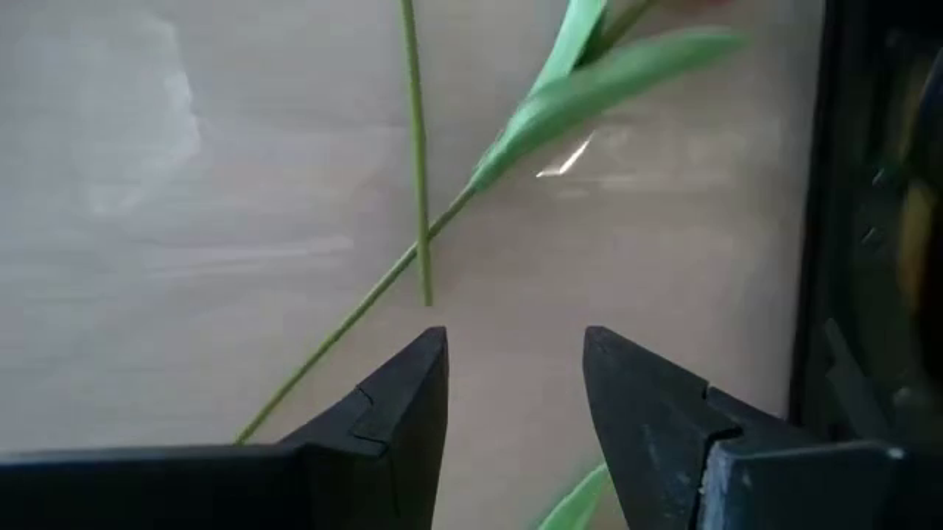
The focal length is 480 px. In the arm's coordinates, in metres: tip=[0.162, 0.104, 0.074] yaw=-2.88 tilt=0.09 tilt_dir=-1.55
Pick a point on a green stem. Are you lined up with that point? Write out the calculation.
Green stem: pixel (466, 193)
Going straight down, the gripper lands at: (502, 252)
Error right in the picture ≈ -0.014 m
Error up in the picture ≈ 0.024 m
Picture right, in the arm's axes = (cos(yaw), sin(yaw)) = (cos(-2.88), sin(-2.88)) = (-0.966, -0.259)
Picture up, in the arm's axes = (-sin(yaw), cos(yaw)) = (0.259, -0.966)
Move = error right × picture right + error up × picture up = -0.014 × (-0.966, -0.259) + 0.024 × (0.259, -0.966) = (0.020, -0.020) m
Goal = tip + move = (0.162, 0.104) + (0.020, -0.020) = (0.182, 0.084) m
Length of the move = √(0.020² + (-0.020)²) = 0.028 m
Lined up (within 0.02 m)? 0.028 ≥ 0.02, so no
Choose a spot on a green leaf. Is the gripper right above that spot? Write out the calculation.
Green leaf: pixel (663, 56)
Going straight down, the gripper lands at: (502, 252)
Error right in the picture ≈ 0.056 m
Error up in the picture ≈ 0.074 m
Picture right, in the arm's axes = (cos(yaw), sin(yaw)) = (cos(-2.88), sin(-2.88)) = (-0.966, -0.259)
Picture up, in the arm's axes = (-sin(yaw), cos(yaw)) = (0.259, -0.966)
Move = error right × picture right + error up × picture up = 0.056 × (-0.966, -0.259) + 0.074 × (0.259, -0.966) = (-0.035, -0.086) m
Goal = tip + move = (0.162, 0.104) + (-0.035, -0.086) = (0.127, 0.018) m
Length of the move = √((-0.035)² + (-0.086)²) = 0.093 m
Lined up (within 0.02 m)? 0.093 ≥ 0.02, so no
